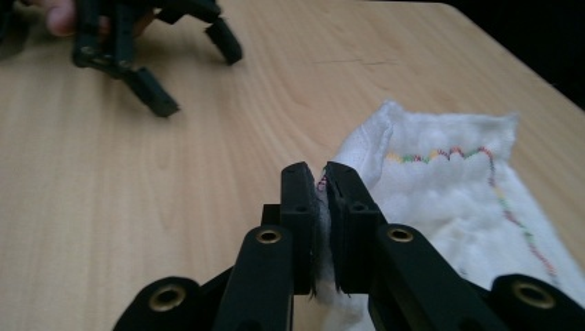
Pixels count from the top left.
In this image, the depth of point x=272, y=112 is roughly 27.2 cm.
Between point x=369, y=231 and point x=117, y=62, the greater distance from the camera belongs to point x=117, y=62.
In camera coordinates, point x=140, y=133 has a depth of 23.2 cm.
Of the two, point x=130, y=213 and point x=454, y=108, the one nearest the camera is point x=130, y=213.
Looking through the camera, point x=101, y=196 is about 19.6 cm away.
